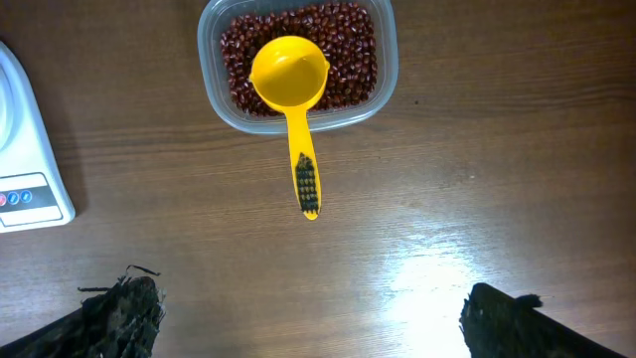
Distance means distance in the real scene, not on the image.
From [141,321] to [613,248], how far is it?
499mm

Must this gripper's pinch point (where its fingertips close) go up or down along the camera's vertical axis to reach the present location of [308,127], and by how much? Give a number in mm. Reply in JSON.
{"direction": "up", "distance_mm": 77}

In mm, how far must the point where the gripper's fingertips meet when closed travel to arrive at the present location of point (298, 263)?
293

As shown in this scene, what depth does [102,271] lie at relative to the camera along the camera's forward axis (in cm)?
38.1

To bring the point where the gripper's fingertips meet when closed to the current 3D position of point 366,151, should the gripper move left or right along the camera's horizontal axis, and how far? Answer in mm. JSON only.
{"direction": "right", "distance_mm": 56}

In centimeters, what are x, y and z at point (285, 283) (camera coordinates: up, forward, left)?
(-12.6, 38.6, 3.5)

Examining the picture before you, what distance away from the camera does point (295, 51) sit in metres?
0.28

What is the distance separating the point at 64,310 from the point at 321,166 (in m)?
0.36

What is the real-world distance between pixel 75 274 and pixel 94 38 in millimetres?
271

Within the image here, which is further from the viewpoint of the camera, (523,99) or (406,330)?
(406,330)

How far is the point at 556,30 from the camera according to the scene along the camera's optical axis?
0.33m

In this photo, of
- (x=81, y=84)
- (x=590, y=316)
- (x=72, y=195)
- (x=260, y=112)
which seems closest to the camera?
(x=260, y=112)

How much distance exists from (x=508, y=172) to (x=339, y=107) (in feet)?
0.69

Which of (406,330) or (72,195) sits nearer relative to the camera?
(72,195)

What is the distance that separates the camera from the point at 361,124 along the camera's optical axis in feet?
1.13

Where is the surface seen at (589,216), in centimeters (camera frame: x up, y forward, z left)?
(-4.4, 37.1, -31.9)

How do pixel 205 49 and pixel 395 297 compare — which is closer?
pixel 205 49

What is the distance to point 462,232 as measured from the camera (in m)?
0.37

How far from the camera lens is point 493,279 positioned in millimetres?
387

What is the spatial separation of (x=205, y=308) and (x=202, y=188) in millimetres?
152

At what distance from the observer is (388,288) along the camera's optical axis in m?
0.39

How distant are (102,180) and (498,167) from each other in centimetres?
44.1

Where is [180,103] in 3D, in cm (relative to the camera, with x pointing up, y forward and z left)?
(7.9, 33.9, 14.2)

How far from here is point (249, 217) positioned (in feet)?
1.20

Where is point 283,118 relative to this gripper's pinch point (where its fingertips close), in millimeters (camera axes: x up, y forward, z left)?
(88, 195, 28)

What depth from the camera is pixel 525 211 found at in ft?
1.21

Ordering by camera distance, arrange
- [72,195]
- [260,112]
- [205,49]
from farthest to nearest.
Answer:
[72,195] → [260,112] → [205,49]
